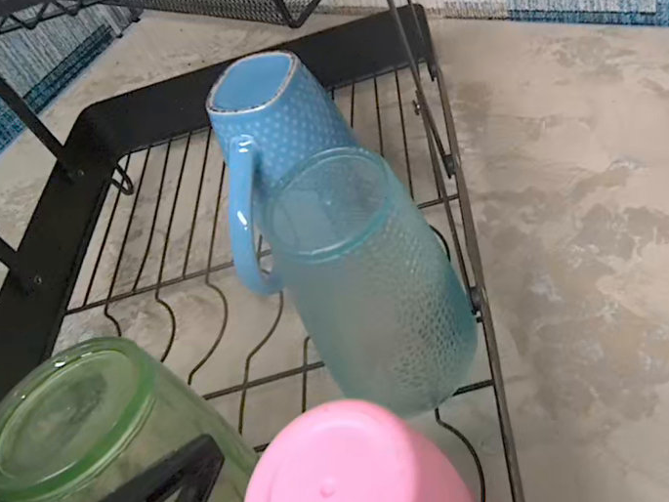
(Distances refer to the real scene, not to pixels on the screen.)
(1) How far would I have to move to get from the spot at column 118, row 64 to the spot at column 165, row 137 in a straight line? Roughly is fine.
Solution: I'd say 23 cm.
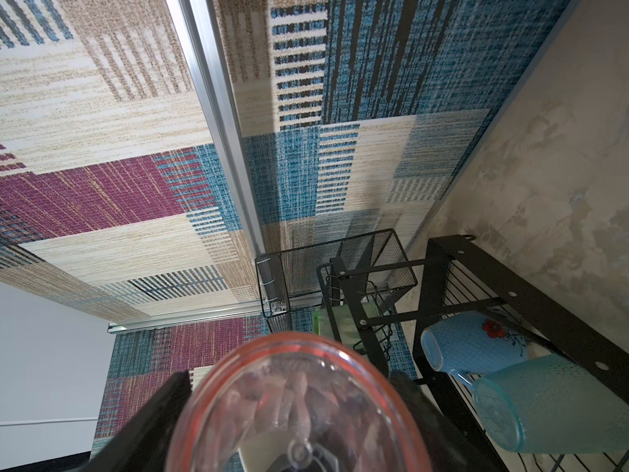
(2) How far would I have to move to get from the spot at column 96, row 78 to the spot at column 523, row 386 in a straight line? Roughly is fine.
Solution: I'd say 52 cm.
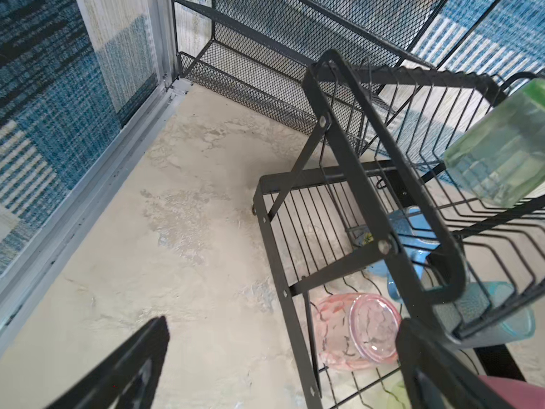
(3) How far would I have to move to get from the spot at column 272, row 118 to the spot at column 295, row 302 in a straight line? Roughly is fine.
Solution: I'd say 34 cm.
